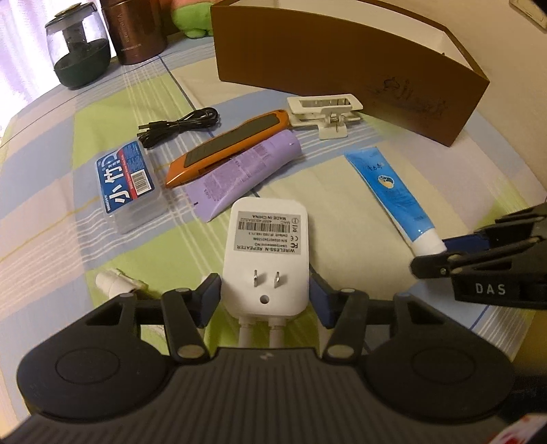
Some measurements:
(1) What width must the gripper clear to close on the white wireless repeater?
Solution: Around 2.1 inches.
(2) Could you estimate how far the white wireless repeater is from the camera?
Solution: Around 6.3 inches.
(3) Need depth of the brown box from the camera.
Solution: Around 9.7 inches.
